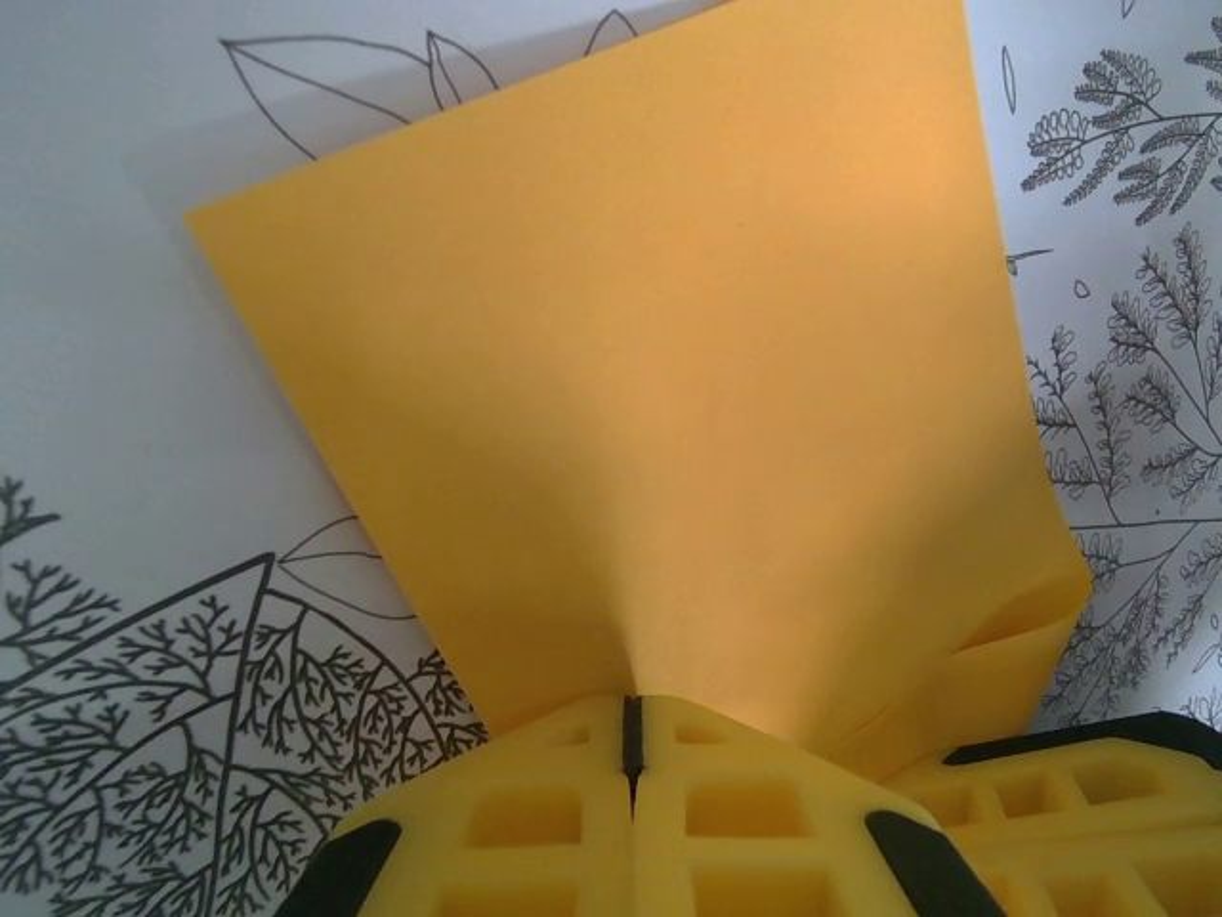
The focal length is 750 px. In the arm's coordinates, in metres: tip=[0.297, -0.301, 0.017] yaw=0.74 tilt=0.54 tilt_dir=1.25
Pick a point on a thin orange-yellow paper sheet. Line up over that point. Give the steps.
Thin orange-yellow paper sheet: pixel (638, 339)
Going straight down, the gripper lands at: (624, 724)
Gap right in the image ≈ 0.001 m
Gap up in the image ≈ 0.049 m
Image right, in the arm's axes = (cos(yaw), sin(yaw)) = (cos(0.74), sin(0.74)) = (0.738, 0.674)
Image up, in the arm's axes = (-sin(yaw), cos(yaw)) = (-0.674, 0.738)
Move = gap right × image right + gap up × image up = 0.001 × (0.738, 0.674) + 0.049 × (-0.674, 0.738) = (-0.032, 0.037) m
New position = tip + move = (0.297, -0.301) + (-0.032, 0.037) = (0.265, -0.264) m
Distance to move = √((-0.032)² + 0.037²) = 0.049 m
Already lined up (within 0.02 m)? 0.049 ≥ 0.02, so no
